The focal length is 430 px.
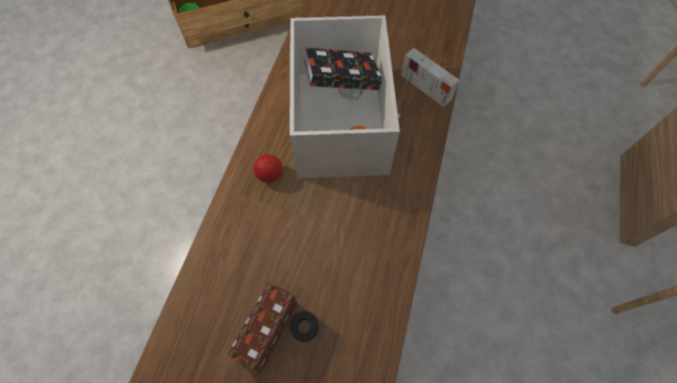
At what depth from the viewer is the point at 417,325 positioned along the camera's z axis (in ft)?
5.46

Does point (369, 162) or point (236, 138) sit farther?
point (236, 138)

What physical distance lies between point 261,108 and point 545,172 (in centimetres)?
134.0

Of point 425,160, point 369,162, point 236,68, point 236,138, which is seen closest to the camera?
point 369,162

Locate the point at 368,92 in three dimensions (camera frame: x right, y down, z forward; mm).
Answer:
(93, -307, 1348)

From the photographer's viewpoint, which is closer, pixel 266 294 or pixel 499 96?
pixel 266 294

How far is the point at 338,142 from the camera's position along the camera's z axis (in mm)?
1060

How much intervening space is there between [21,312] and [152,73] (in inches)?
47.92

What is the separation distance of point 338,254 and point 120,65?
176.1 cm

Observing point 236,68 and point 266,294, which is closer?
point 266,294

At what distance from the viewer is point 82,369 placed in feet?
5.22

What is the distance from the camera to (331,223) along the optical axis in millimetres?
1163

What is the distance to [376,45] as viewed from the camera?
127.8 centimetres

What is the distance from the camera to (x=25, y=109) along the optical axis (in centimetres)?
209.5

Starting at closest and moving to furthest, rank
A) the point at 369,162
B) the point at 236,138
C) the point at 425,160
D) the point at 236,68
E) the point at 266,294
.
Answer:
the point at 266,294
the point at 369,162
the point at 425,160
the point at 236,138
the point at 236,68

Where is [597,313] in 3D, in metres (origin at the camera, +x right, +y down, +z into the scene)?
(1.007, 0.476, 1.686)

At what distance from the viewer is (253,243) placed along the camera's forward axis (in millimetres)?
1136

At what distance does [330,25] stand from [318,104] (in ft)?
0.77

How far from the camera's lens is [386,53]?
1142mm

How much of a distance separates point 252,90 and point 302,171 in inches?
43.90

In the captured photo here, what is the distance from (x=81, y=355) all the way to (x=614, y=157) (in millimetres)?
2381

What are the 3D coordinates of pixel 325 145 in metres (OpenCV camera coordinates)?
(-0.033, -0.113, 1.070)

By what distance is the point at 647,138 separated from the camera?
1802 millimetres
